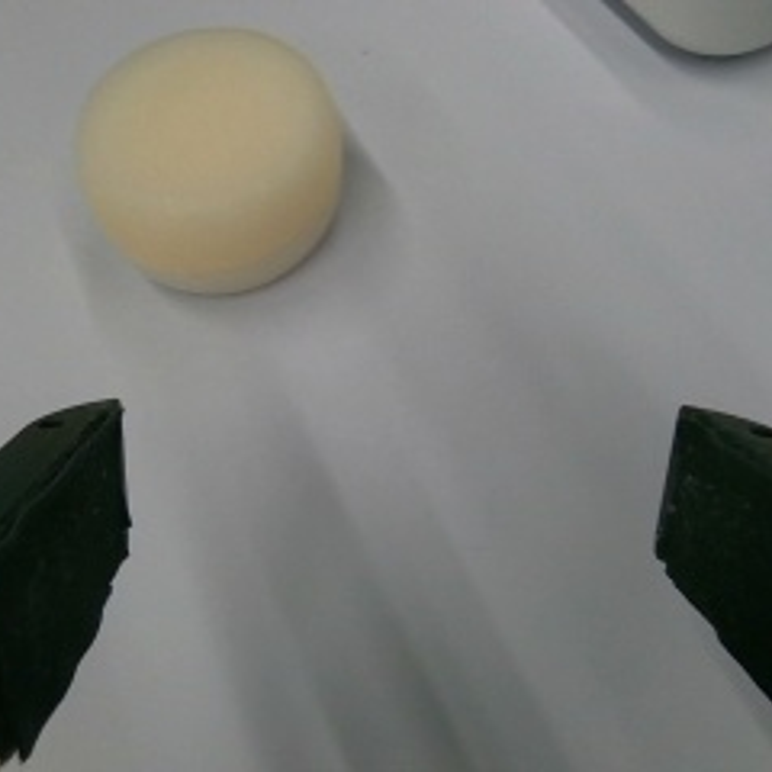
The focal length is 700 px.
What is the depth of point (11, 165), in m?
0.211
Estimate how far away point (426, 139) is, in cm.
19.8
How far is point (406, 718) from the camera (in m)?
0.137
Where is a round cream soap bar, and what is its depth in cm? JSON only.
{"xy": [213, 127], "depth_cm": 15.7}
